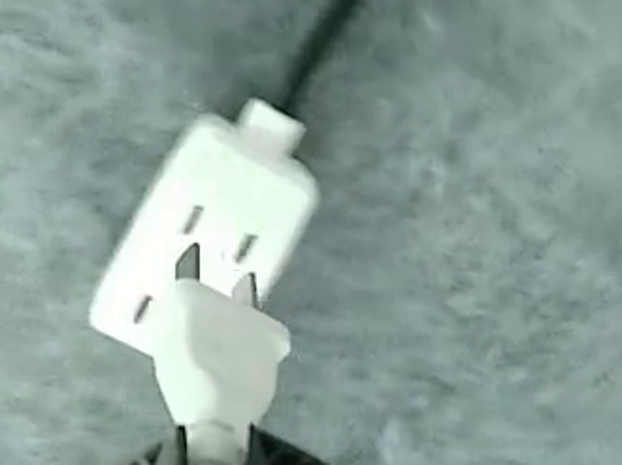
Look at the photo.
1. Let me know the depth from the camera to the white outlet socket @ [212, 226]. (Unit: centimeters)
17.0 centimeters.
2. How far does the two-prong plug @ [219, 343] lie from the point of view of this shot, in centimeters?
13.7 centimeters.
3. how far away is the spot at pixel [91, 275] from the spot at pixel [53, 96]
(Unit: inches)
1.6 inches.
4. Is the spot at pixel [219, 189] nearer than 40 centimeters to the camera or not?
Yes.
